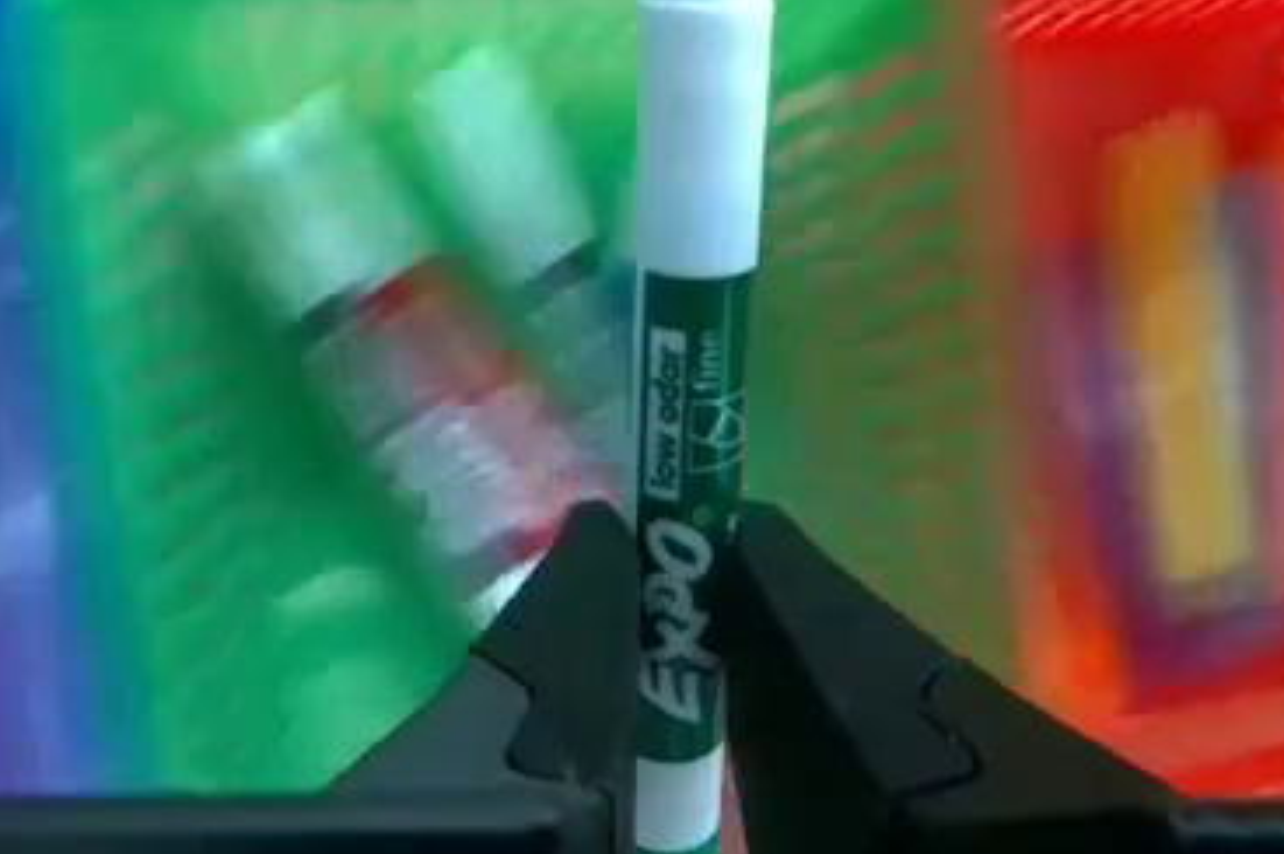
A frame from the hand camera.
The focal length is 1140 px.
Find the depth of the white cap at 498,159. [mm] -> 166 millimetres.
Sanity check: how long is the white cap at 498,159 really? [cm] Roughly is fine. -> 3 centimetres.
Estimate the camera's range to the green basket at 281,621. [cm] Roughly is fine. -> 18 centimetres.
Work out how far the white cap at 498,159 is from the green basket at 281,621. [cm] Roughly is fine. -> 8 centimetres.
